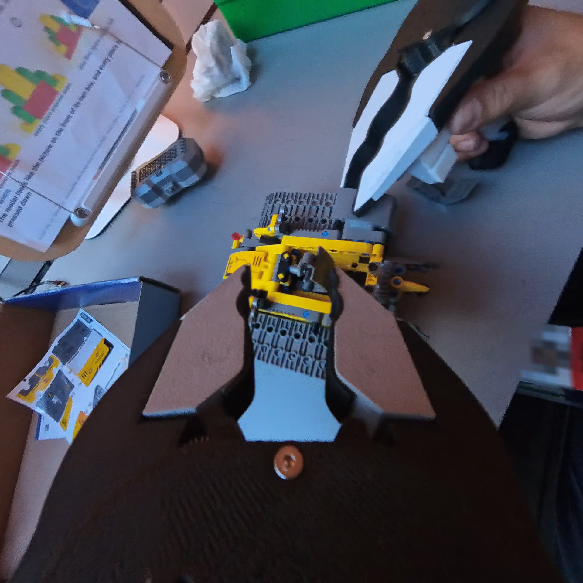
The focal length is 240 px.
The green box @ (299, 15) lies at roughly 0.33 m from the camera.
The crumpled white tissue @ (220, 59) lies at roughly 0.34 m from the camera.
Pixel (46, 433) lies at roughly 0.30 m from the camera.
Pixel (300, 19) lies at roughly 0.34 m from the camera.
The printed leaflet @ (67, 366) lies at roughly 0.31 m from the camera.
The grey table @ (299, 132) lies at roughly 0.30 m from the camera.
